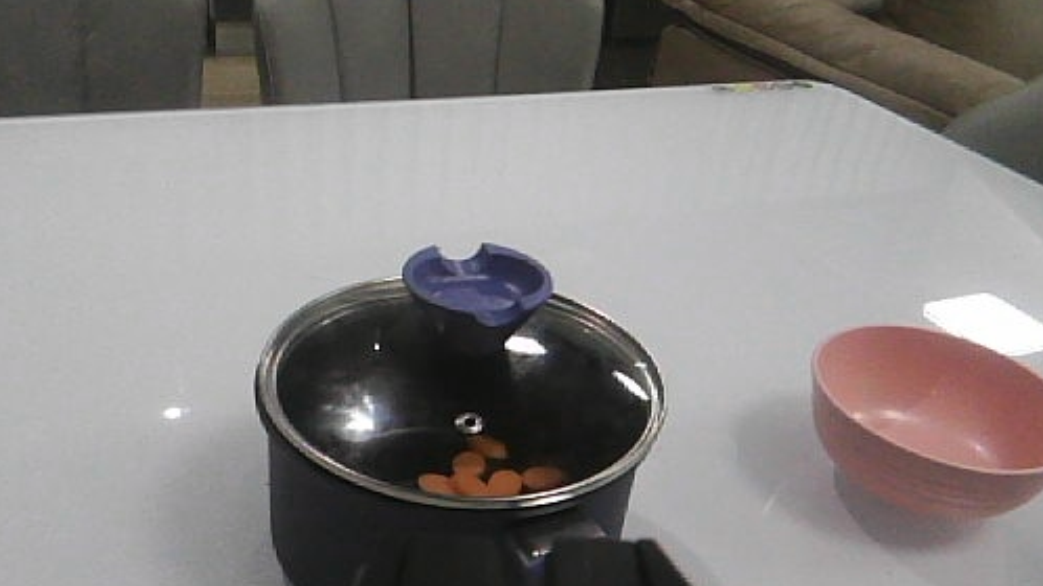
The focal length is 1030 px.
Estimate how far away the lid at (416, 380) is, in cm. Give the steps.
Actual span ≈ 17.0 cm
Edges: (256, 387), (656, 371)
Apparent span = √((656 − 256)² + (387 − 371)²) = 400 px
Depth = focal length × actual span / apparent span = 1030 × 17.0 / 400 = 43.8 cm
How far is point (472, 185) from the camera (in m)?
0.85
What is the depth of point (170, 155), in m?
0.82
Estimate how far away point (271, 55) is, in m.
1.12
